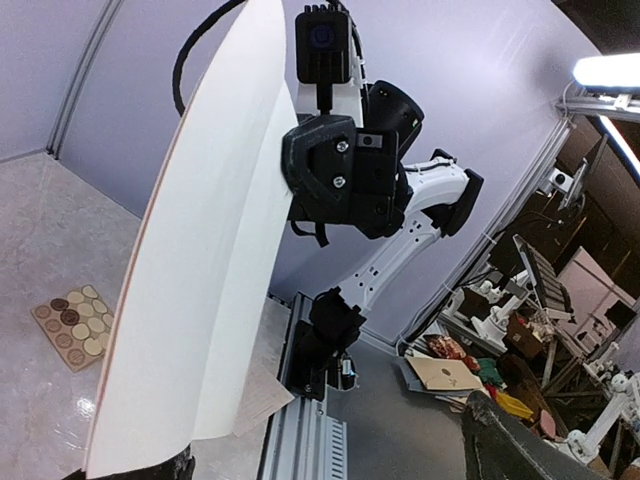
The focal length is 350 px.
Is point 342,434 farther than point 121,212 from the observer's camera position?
No

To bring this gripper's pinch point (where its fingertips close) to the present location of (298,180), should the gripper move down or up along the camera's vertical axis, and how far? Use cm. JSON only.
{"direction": "up", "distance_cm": 7.9}

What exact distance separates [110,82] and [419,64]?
0.69m

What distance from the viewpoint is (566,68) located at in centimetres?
61.1

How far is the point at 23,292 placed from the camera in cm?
36.3

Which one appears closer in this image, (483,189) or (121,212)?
(121,212)

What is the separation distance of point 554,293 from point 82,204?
1.04m

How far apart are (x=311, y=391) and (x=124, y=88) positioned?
0.75m

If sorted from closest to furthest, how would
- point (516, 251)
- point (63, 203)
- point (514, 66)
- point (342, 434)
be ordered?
point (342, 434) → point (63, 203) → point (514, 66) → point (516, 251)

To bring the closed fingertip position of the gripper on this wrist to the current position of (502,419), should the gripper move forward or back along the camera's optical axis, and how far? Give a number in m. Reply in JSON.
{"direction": "back", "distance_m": 0.022}

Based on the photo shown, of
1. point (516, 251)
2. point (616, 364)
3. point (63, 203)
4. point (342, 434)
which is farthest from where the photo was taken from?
point (616, 364)

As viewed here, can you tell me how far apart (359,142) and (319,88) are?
0.04m

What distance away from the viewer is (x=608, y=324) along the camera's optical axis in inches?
104.76

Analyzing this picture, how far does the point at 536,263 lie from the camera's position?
0.65 m

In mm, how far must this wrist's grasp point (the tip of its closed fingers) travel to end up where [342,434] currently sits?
490

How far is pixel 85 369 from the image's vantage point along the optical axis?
1.144ft

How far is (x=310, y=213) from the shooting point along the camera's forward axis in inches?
8.63

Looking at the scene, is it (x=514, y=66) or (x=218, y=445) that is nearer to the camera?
(x=218, y=445)

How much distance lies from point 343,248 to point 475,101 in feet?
1.42

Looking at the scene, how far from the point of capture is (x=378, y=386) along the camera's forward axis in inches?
26.70

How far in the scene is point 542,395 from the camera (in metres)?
2.79

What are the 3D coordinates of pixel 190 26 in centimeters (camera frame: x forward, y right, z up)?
(62.6, -27.9, 45.8)

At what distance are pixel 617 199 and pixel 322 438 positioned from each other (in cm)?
495.9

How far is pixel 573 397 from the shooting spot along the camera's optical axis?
260.2cm

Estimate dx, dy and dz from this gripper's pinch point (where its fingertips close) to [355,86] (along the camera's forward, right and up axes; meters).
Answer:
(0.125, 0.022, 0.153)

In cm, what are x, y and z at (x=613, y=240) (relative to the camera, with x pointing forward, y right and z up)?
(362.8, 393.9, 0.1)

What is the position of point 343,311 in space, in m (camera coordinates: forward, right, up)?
(0.562, 0.036, -0.114)
